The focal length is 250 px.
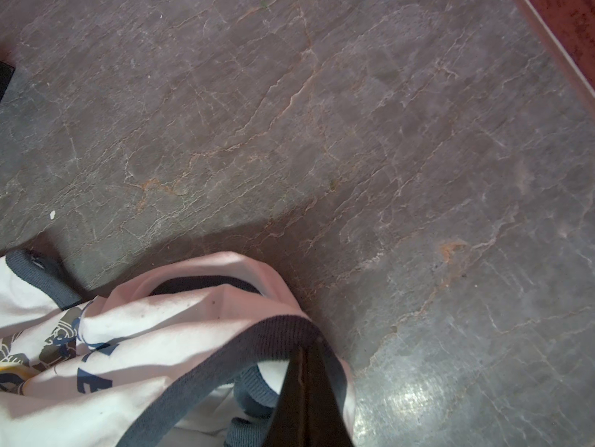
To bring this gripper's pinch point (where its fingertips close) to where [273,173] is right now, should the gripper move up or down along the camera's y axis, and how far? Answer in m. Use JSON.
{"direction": "up", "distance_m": 0.088}

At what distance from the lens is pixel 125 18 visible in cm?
25.5

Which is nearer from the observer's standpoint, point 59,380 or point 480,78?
point 59,380

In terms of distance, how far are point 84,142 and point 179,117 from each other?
0.318 ft

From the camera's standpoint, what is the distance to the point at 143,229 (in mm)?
221

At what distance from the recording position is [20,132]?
252 mm

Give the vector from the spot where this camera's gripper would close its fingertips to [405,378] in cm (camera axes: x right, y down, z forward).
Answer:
(7.7, 5.6, 8.5)

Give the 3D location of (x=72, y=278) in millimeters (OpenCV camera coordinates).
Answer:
(-197, 45, 223)

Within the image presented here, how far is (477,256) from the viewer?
18.5cm

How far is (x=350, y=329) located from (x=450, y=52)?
23.0 centimetres

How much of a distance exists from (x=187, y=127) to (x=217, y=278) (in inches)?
5.31

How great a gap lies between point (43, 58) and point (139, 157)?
6.36 inches

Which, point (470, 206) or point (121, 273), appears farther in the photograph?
point (121, 273)

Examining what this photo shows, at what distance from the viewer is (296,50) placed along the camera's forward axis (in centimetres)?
22.6

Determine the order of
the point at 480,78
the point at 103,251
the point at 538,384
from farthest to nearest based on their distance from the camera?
the point at 103,251
the point at 480,78
the point at 538,384

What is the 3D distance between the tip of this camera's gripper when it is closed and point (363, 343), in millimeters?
109

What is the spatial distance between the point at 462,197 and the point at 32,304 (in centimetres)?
36.4

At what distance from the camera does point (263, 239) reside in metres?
0.21

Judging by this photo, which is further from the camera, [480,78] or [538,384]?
[480,78]

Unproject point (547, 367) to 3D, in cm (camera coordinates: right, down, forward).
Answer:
(17.2, 9.2, 17.0)

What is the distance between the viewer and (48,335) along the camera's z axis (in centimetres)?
20.2

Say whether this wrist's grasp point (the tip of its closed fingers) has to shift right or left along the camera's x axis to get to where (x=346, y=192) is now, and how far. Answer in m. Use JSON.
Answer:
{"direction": "right", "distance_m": 0.039}

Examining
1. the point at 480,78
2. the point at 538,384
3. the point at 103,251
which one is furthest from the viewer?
the point at 103,251

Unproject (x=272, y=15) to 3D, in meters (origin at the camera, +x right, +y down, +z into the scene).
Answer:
(-0.023, -0.185, 0.234)

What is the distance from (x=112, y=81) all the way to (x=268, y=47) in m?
0.16

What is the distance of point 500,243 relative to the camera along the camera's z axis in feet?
0.60

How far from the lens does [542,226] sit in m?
0.18
